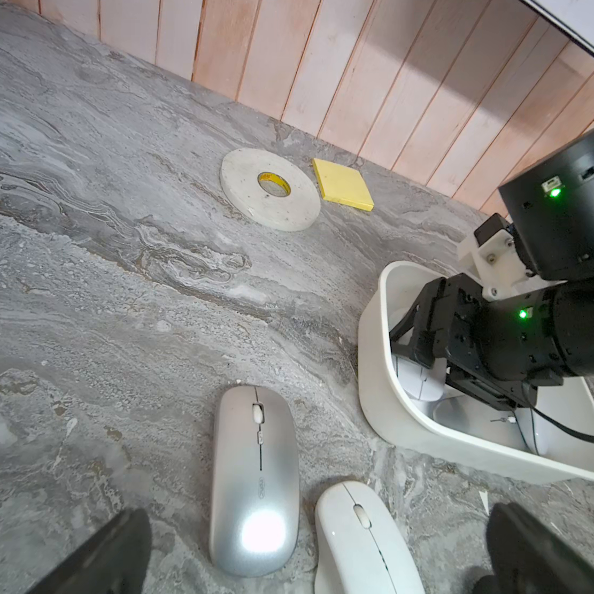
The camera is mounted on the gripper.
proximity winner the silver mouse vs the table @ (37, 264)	The silver mouse
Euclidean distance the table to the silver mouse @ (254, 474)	21.2 centimeters
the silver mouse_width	5.3 centimeters
